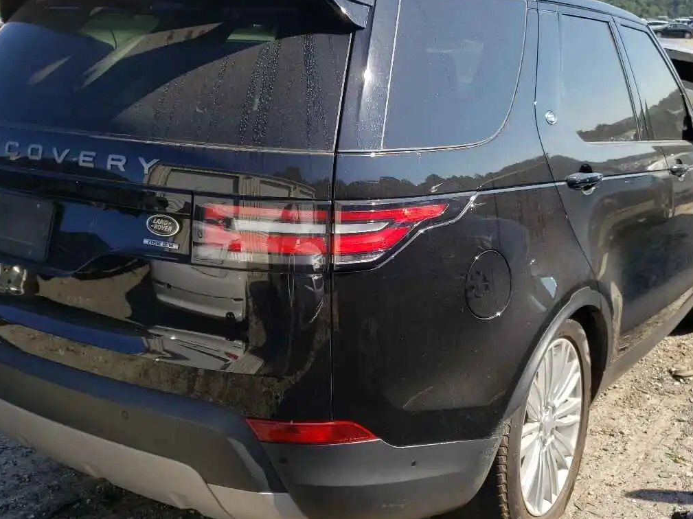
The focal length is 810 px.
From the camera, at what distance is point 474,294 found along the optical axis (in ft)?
7.61

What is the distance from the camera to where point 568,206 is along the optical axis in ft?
9.19

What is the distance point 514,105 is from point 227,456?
144 centimetres

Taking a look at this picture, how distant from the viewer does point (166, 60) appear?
7.37 ft

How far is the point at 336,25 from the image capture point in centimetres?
218

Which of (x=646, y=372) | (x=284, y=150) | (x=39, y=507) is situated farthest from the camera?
(x=646, y=372)

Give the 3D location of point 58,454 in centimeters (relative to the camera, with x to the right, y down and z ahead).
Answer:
(-87, 59, 245)

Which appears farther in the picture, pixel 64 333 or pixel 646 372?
pixel 646 372

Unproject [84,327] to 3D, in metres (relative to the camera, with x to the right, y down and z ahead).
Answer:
(-0.74, 0.19, 2.27)

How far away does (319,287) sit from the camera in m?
2.03

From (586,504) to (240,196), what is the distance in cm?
210

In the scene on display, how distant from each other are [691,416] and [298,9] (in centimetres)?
303

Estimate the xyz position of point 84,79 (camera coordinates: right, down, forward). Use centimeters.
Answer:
(-77, -53, 236)

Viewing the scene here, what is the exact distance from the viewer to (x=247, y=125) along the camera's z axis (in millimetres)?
2074

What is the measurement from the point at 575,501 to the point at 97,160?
2.32 m

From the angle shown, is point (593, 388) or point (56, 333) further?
point (593, 388)

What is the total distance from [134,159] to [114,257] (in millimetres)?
272

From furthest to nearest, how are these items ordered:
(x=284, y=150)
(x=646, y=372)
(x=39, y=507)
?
(x=646, y=372), (x=39, y=507), (x=284, y=150)

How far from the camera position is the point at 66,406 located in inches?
91.1

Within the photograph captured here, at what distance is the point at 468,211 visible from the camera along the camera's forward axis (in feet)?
7.58

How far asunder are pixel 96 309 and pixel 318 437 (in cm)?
71

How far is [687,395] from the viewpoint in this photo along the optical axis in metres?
4.33
